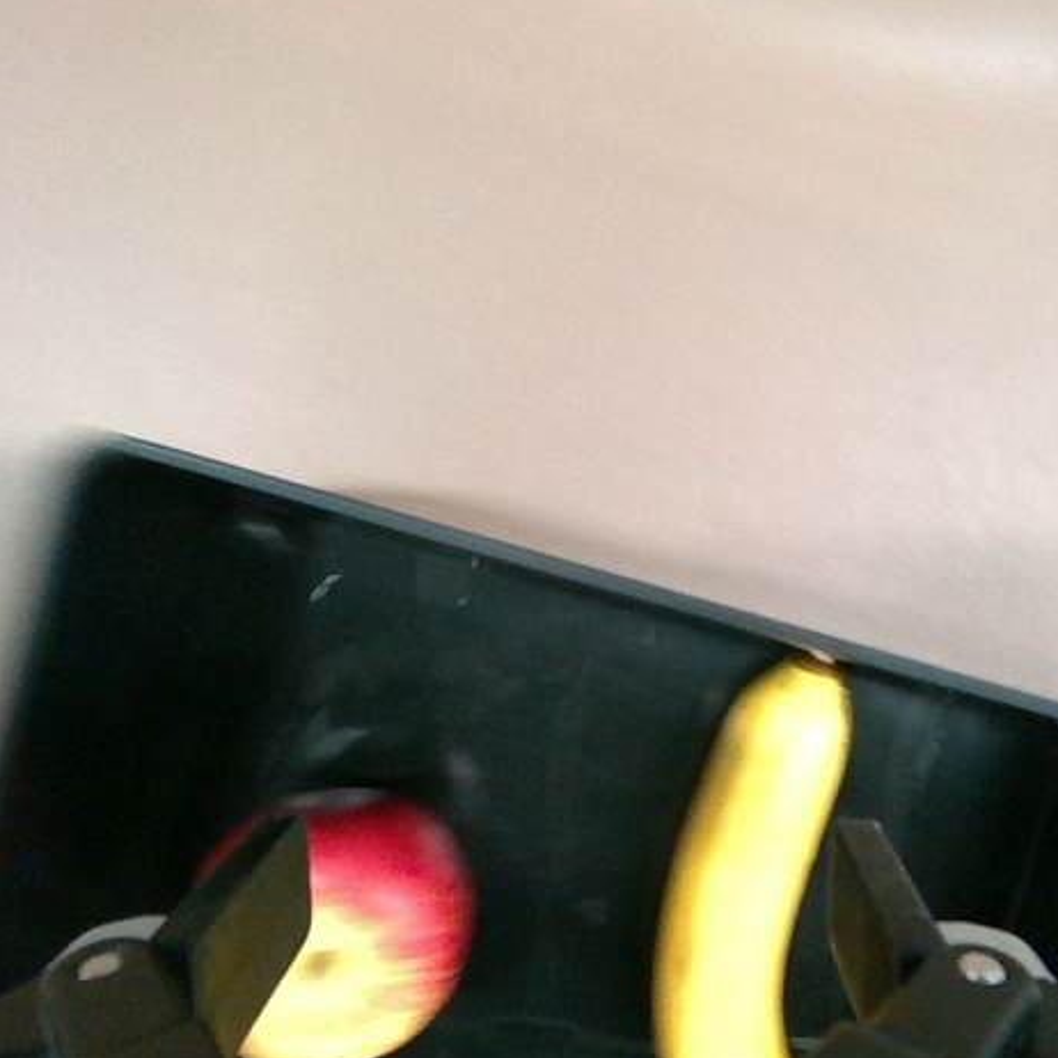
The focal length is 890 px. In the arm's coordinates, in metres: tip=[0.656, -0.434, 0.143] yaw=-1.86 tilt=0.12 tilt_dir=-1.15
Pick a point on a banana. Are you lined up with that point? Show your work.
Banana: pixel (779, 756)
Going straight down, the gripper lands at: (560, 708)
Offset right in the image ≈ 0.068 m
Offset up in the image ≈ -0.011 m
Image right, in the arm's axes = (cos(yaw), sin(yaw)) = (cos(-1.86), sin(-1.86)) = (-0.285, -0.958)
Image up, in the arm's axes = (-sin(yaw), cos(yaw)) = (0.958, -0.285)
Move = offset right * image right + offset up * image up = 0.068 * (-0.285, -0.958) + (-0.011) * (0.958, -0.285) = (-0.030, -0.062) m
New position = tip + move = (0.656, -0.434) + (-0.030, -0.062) = (0.626, -0.496) m
Length of the move = sqrt((-0.030)^2 + (-0.062)^2) = 0.069 m
Lined up (within 0.02 m)? 0.069 >= 0.02, so no
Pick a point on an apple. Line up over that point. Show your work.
Apple: pixel (376, 967)
Going straight down, the gripper lands at: (560, 708)
Offset right in the image ≈ -0.052 m
Offset up in the image ≈ -0.055 m
Image right, in the arm's axes = (cos(yaw), sin(yaw)) = (cos(-1.86), sin(-1.86)) = (-0.285, -0.958)
Image up, in the arm's axes = (-sin(yaw), cos(yaw)) = (0.958, -0.285)
Move = offset right * image right + offset up * image up = -0.052 * (-0.285, -0.958) + (-0.055) * (0.958, -0.285) = (-0.038, 0.065) m
New position = tip + move = (0.656, -0.434) + (-0.038, 0.065) = (0.618, -0.369) m
Length of the move = sqrt((-0.038)^2 + 0.065^2) = 0.075 m
Lined up to begin with (within 0.02 m)? 0.075 >= 0.02, so no
